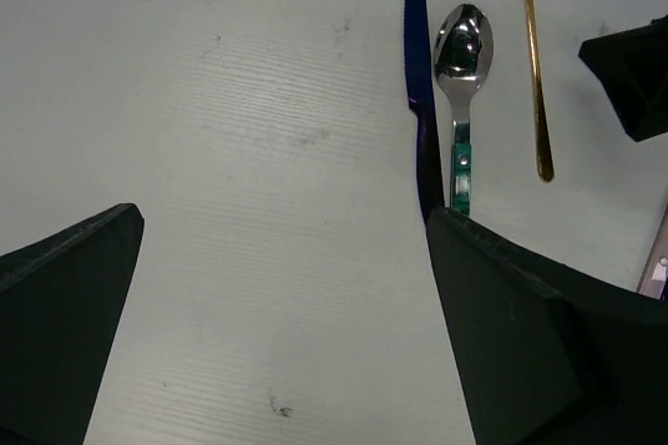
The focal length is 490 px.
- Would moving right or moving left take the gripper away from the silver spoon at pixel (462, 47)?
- Left.
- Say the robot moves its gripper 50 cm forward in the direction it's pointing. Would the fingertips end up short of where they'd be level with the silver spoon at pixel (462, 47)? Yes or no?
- No.
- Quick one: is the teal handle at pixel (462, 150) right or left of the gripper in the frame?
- Right.
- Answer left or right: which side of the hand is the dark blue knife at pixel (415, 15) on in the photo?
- Right.
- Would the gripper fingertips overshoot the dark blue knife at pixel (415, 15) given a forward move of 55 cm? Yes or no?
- Yes.
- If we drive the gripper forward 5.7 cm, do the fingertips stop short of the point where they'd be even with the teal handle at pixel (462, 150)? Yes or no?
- Yes.
